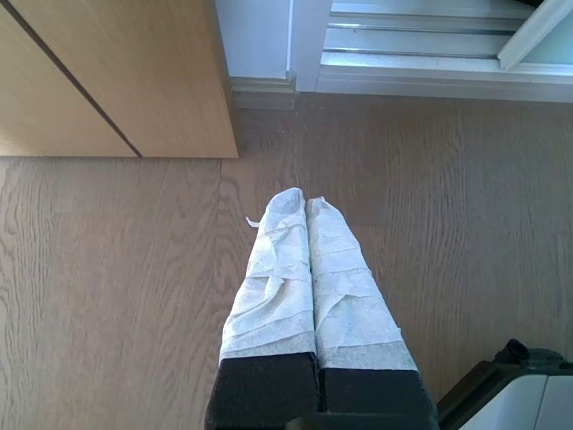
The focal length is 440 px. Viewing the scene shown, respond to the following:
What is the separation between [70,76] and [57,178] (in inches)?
12.36

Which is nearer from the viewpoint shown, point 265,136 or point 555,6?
point 555,6

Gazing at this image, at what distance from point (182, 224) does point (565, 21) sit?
2.048 feet

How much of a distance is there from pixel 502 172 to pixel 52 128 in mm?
719

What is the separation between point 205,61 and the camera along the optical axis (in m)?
0.448

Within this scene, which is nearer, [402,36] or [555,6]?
[555,6]

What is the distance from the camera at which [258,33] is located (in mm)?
598

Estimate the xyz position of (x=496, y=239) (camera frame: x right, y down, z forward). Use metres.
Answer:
(0.345, 0.040, 0.752)

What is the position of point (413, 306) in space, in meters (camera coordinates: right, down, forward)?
(0.204, 0.148, 0.722)

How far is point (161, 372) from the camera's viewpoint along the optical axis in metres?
0.672

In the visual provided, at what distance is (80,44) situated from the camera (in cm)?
41.2

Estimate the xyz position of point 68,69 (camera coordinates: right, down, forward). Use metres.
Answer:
(-0.231, -0.154, 0.454)

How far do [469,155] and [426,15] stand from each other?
0.241 metres

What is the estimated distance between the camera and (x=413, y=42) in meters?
0.733

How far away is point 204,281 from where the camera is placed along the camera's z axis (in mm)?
708

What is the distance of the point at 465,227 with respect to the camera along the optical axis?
0.754 metres

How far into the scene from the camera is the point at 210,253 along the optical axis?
71.9 cm

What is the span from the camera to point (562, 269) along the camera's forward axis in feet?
2.446

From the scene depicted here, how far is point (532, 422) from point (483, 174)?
1.444 feet

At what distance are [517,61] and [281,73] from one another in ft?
1.192
